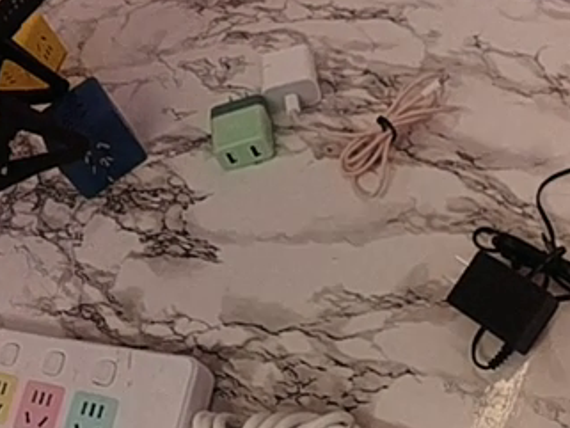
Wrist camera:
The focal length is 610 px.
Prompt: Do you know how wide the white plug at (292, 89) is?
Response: Roughly 4.0 cm

